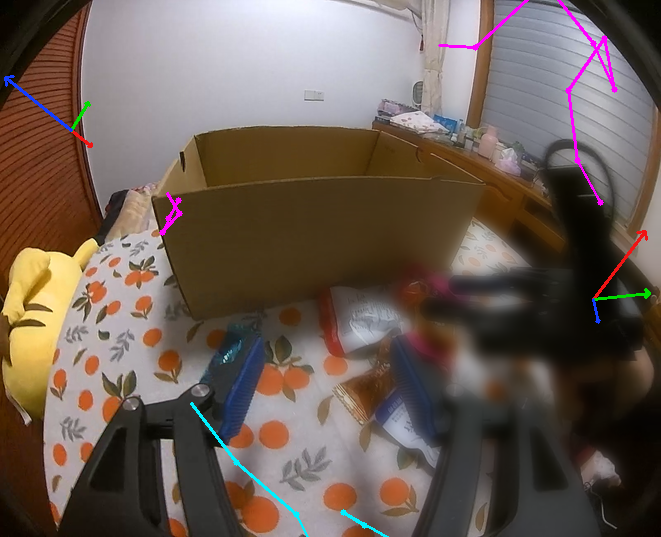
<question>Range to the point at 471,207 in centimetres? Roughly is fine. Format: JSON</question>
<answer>{"result_cm": 24}</answer>
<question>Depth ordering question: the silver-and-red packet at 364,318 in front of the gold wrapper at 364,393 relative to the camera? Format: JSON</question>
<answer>{"result": false}</answer>
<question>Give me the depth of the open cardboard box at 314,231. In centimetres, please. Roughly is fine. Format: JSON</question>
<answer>{"result_cm": 19}</answer>
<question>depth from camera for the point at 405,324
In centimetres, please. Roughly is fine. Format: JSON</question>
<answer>{"result_cm": 22}</answer>
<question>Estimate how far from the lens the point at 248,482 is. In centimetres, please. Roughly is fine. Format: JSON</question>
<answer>{"result_cm": 11}</answer>
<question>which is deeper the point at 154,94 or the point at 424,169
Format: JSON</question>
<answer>{"result": "point at 154,94"}</answer>
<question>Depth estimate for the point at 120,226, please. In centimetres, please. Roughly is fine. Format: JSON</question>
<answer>{"result_cm": 61}</answer>
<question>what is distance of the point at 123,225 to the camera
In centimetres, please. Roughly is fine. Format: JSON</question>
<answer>{"result_cm": 62}</answer>
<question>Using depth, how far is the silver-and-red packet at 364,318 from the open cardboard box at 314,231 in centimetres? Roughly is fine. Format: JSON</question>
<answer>{"result_cm": 8}</answer>
